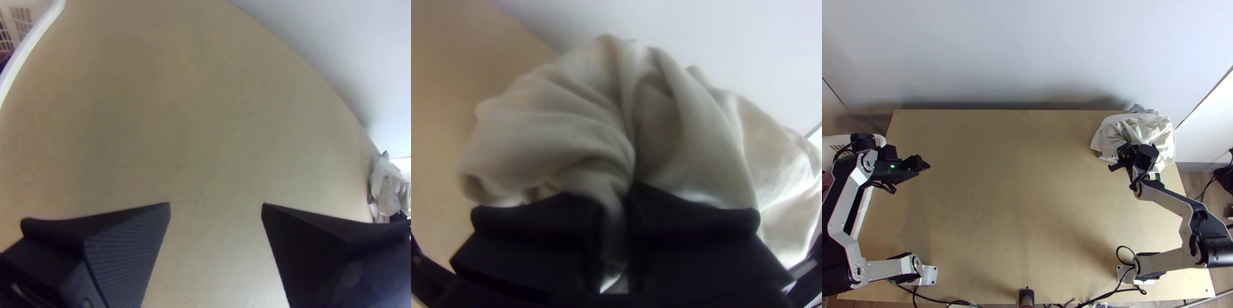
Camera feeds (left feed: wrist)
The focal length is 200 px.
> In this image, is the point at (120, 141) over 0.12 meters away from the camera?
Yes.
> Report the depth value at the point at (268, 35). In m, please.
It's about 0.338 meters away.
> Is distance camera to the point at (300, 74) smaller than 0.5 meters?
Yes.
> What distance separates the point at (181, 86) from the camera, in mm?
Approximately 237 millimeters.
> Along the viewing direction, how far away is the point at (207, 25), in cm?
The camera is 27.0 centimeters from the point at (207, 25).
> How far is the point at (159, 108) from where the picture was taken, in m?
It's roughly 0.220 meters from the lens.
